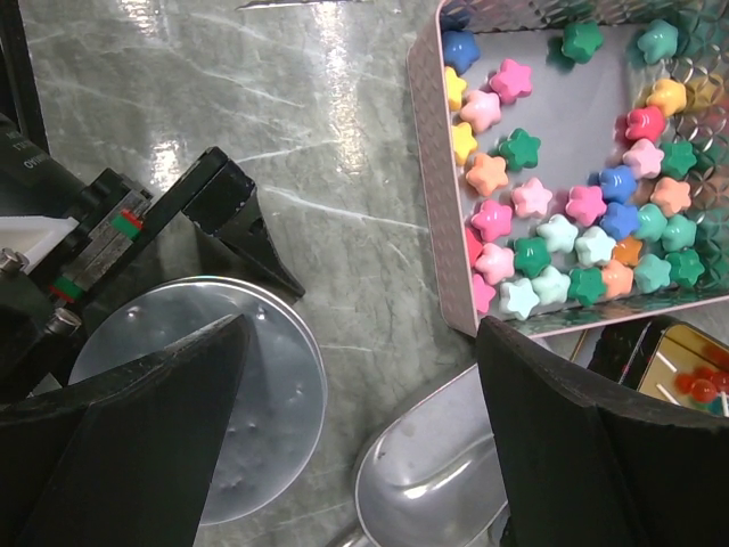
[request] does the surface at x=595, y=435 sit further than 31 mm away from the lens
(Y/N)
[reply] Y.
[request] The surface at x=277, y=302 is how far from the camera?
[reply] It's 16.4 cm away.
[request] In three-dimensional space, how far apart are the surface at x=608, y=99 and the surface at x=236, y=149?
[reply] That's roughly 22.2 cm.
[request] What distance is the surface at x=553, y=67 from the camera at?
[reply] Maybe 26.2 cm.
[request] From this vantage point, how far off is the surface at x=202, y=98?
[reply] Somewhere near 23.6 cm.
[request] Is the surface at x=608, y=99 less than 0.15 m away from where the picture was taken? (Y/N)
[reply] N.
